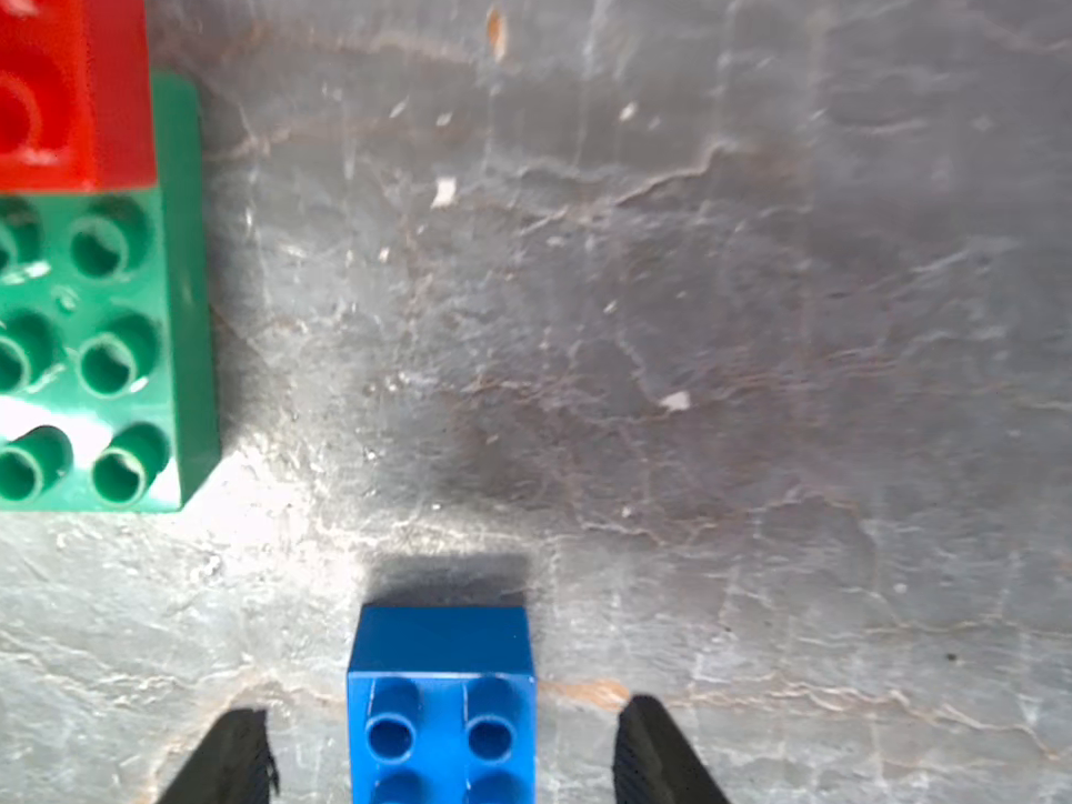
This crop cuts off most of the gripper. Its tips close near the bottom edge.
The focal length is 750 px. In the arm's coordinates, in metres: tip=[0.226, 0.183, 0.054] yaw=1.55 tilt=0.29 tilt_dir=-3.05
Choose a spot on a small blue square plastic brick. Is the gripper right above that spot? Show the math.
Small blue square plastic brick: at (440, 667)
Where the gripper would land: (447, 616)
Offset right in the picture ≈ -0.001 m
Offset up in the picture ≈ -0.005 m
Picture right, in the arm's axes = (cos(yaw), sin(yaw)) = (cos(1.55), sin(1.55)) = (0.021, 1.000)
Picture up, in the arm's axes = (-sin(yaw), cos(yaw)) = (-1.000, 0.021)
Move = offset right × picture right + offset up × picture up = -0.001 × (0.021, 1.000) + (-0.005) × (-1.000, 0.021) = (0.005, -0.001) m
New position = tip + move = (0.226, 0.183) + (0.005, -0.001) = (0.231, 0.182) m
Distance to move = √(0.005² + (-0.001)²) = 0.005 m
Lined up (within 0.02 m)? 0.005 < 0.02, so yes
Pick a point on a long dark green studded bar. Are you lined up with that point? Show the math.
Long dark green studded bar: at (84, 270)
Where the gripper would land: (447, 616)
Offset right in the picture ≈ -0.052 m
Offset up in the picture ≈ 0.057 m
Picture right, in the arm's axes = (cos(yaw), sin(yaw)) = (cos(1.55), sin(1.55)) = (0.021, 1.000)
Picture up, in the arm's axes = (-sin(yaw), cos(yaw)) = (-1.000, 0.021)
Move = offset right × picture right + offset up × picture up = -0.052 × (0.021, 1.000) + 0.057 × (-1.000, 0.021) = (-0.058, -0.051) m
New position = tip + move = (0.226, 0.183) + (-0.058, -0.051) = (0.168, 0.132) m
Distance to move = √((-0.058)² + (-0.051)²) = 0.077 m
Lined up (within 0.02 m)? 0.077 ≥ 0.02, so no
